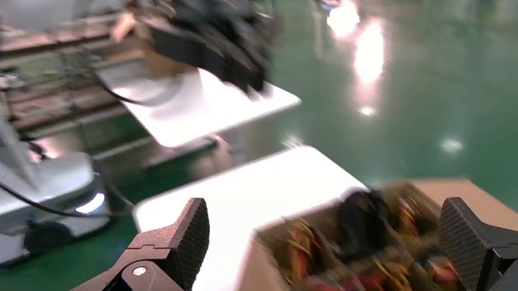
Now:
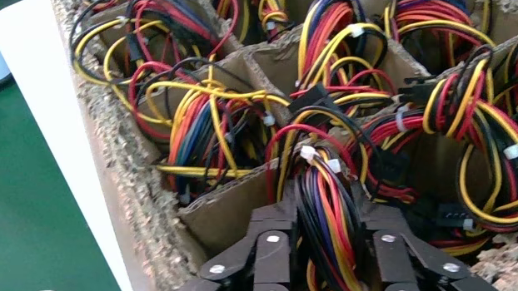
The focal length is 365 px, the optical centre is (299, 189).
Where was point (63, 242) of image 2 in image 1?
out of view
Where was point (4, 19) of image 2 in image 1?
[146, 209]
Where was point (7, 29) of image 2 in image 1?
[147, 218]
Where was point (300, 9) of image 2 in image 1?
out of view
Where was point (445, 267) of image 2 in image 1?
on the gripper
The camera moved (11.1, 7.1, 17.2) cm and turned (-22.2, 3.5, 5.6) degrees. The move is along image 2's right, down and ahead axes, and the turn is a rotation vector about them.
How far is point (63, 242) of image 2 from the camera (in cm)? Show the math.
Match in image 1: out of view, so can't triangulate
Estimated depth ≈ 112.7 cm
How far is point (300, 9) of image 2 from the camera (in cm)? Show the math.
Match in image 1: out of view, so can't triangulate
Estimated depth ≈ 25.3 cm
